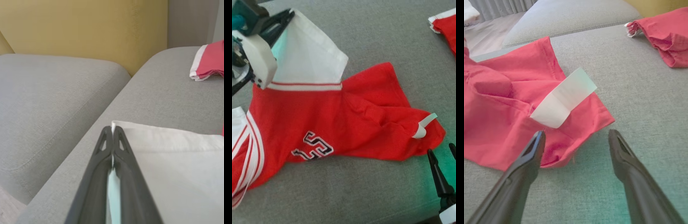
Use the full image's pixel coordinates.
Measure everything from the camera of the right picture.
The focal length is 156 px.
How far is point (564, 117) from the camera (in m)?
0.133
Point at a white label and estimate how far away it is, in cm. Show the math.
Position in the image: (561, 101)
Opposite edges: (541, 123), (588, 75)
Size in pixels = √((588 − 541)² + (123 − 75)²) = 67 px
True size ≈ 5.8 cm
Depth = focal length × true size / size in pixels = 156 × 5.8 / 67 = 13.5 cm
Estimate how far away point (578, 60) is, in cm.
24.4
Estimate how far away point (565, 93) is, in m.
0.135
